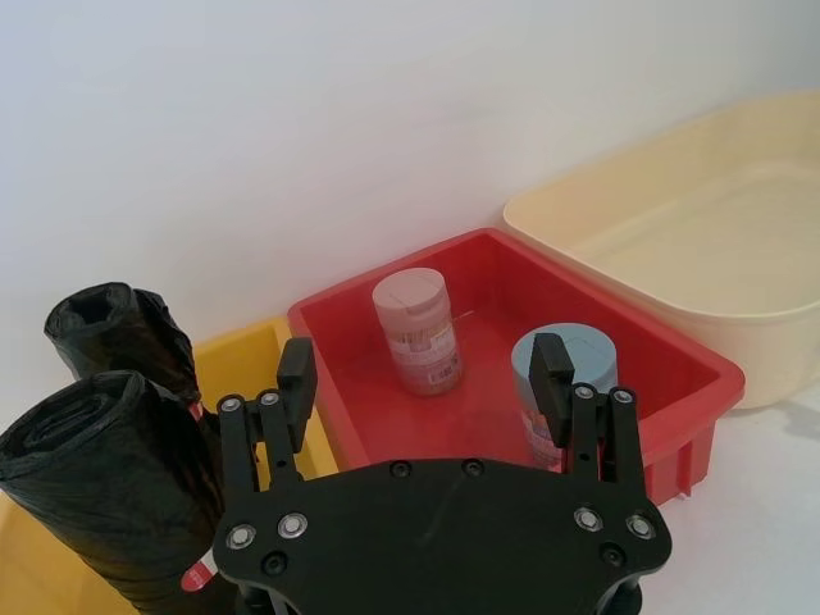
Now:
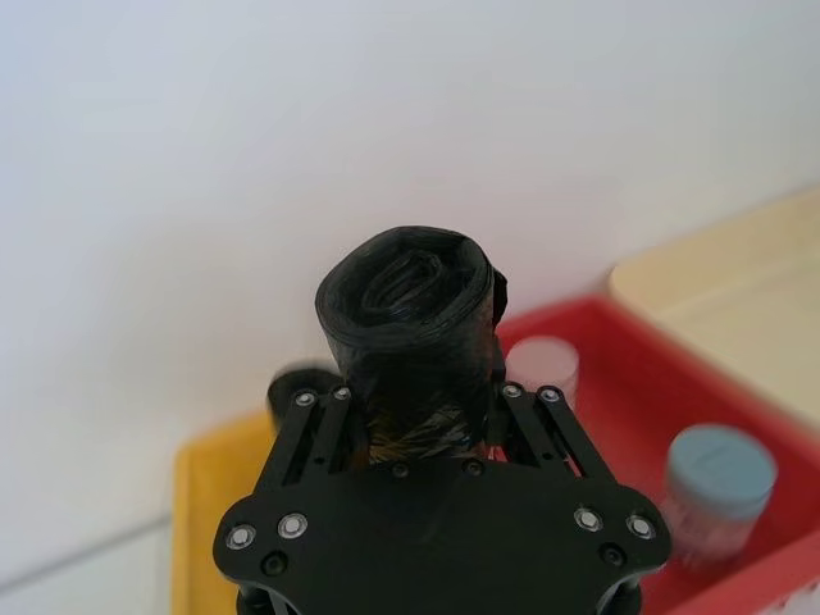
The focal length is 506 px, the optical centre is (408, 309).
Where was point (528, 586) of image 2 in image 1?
on the gripper
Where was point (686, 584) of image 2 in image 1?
hidden
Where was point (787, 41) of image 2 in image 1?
out of view
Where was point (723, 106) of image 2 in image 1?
[601, 24]
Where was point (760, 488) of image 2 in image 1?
[590, 367]
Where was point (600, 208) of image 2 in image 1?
[478, 135]
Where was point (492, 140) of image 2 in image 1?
[332, 60]
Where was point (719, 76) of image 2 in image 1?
out of view
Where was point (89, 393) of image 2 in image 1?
out of view
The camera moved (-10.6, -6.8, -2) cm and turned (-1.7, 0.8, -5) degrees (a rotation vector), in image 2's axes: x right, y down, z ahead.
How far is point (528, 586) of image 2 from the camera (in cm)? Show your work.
In image 1: it moves with the camera, so can't triangulate
Depth ≈ 9.3 cm
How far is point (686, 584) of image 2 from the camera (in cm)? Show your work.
In image 1: hidden, so can't triangulate
Depth ≈ 31.0 cm
